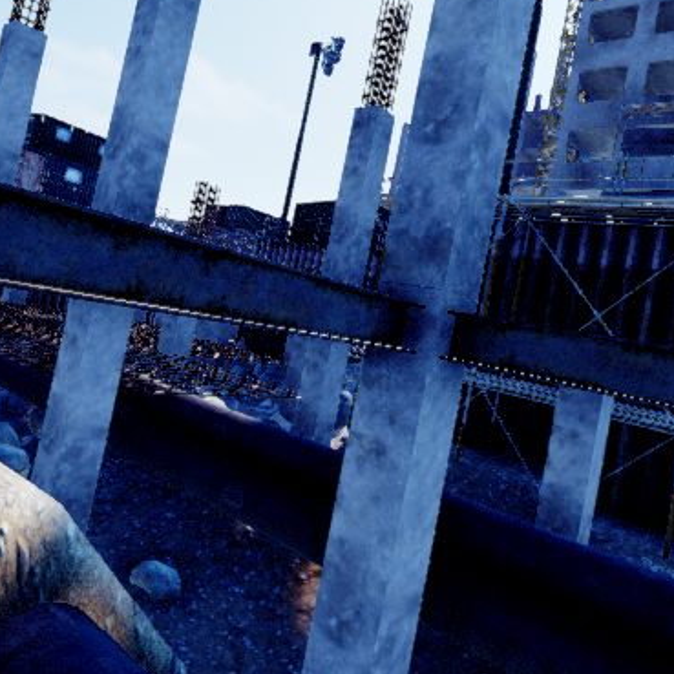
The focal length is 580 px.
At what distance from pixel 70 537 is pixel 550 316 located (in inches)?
458

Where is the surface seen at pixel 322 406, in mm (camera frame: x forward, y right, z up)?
(11593, -294, -1324)

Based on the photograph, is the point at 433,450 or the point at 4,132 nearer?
the point at 433,450

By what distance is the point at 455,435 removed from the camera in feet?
48.1

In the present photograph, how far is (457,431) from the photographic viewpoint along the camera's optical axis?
14611 millimetres

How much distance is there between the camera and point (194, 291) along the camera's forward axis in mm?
3015

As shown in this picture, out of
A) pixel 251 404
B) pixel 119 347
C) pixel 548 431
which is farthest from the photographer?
pixel 251 404

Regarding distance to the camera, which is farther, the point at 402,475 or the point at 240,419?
the point at 240,419

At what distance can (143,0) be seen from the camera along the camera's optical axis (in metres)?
7.72

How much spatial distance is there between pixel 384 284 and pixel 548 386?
9771 mm

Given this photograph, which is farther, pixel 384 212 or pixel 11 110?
pixel 384 212

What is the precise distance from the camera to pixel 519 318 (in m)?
13.9

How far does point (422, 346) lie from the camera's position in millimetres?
4498

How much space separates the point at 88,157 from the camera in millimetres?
36545

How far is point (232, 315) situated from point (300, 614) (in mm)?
6927

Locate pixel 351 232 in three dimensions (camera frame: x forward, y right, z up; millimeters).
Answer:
(11449, 283, 2088)

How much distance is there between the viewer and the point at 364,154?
11456 millimetres

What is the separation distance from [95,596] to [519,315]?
11.8 meters

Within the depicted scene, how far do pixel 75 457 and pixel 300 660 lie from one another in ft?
13.0

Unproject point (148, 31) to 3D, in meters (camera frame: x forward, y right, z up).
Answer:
(7.53, -2.53, 4.11)

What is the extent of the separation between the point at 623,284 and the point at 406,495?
9982 millimetres

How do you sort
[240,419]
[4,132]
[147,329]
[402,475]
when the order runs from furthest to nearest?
[147,329], [4,132], [240,419], [402,475]

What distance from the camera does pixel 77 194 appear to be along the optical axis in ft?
112
